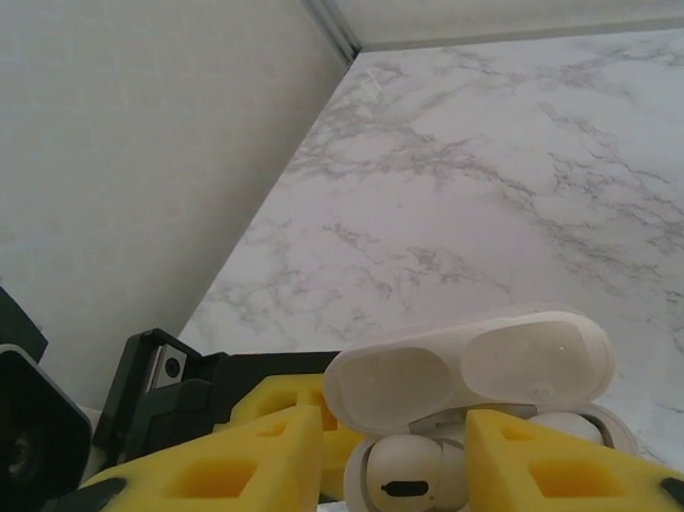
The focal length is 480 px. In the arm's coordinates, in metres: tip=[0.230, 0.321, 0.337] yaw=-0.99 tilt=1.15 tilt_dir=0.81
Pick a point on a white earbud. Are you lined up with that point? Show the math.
White earbud: at (404, 482)
Where the gripper would land if lowered vertically: (417, 434)
Error right in the image ≈ -0.005 m
Error up in the image ≈ -0.009 m
Image right, in the arm's axes = (cos(yaw), sin(yaw)) = (cos(-0.99), sin(-0.99)) = (0.549, -0.836)
Image up, in the arm's axes = (-sin(yaw), cos(yaw)) = (0.836, 0.549)
Move = error right · image right + error up · image up = -0.005 · (0.549, -0.836) + (-0.009) · (0.836, 0.549) = (-0.010, -0.001) m
Target = tip + move = (0.230, 0.321) + (-0.010, -0.001) = (0.220, 0.320) m
Length of the move = √((-0.010)² + (-0.001)²) = 0.010 m
Lined up (within 0.02 m)? 0.010 < 0.02, so yes
